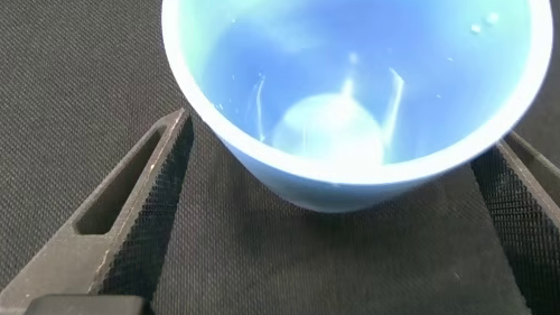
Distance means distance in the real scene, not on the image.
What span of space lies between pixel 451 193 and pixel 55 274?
0.146 meters

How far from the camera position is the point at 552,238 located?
77mm

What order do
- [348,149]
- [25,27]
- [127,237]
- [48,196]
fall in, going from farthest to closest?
[25,27], [48,196], [348,149], [127,237]

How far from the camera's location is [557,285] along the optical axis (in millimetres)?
77

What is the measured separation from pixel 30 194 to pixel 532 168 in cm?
20.0

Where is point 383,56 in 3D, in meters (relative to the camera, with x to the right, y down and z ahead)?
(0.037, -0.036, 0.125)

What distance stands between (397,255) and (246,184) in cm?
7.1

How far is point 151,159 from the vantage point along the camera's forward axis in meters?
0.100

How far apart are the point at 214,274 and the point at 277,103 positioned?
7.6 centimetres

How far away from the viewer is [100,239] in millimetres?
78

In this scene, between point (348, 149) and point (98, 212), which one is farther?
point (348, 149)

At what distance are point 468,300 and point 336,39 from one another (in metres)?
0.115

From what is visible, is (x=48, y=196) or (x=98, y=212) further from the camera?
(x=48, y=196)

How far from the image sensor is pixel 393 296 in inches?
5.76

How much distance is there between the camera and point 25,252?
0.165 m

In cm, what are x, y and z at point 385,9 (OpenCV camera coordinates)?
(3.3, -4.6, 11.0)

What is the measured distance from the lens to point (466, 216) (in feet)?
0.502

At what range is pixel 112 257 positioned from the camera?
2.94 inches

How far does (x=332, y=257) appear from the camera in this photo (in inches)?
6.02

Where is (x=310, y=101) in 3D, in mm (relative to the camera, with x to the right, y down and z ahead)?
(13, -23, 148)

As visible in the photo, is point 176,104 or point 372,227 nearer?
point 372,227

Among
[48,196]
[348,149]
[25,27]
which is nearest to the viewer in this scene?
[348,149]

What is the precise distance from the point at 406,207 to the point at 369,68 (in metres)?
0.064
